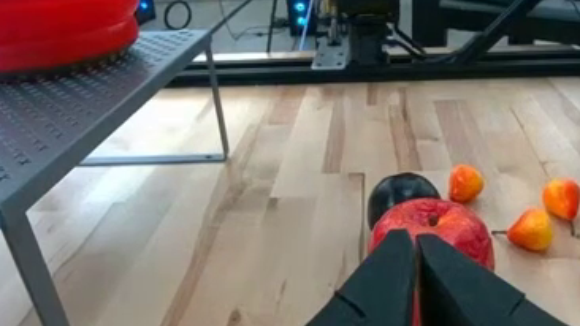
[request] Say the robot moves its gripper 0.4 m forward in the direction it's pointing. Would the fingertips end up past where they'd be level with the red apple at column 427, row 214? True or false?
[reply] true
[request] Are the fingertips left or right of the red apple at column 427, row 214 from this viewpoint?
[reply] left
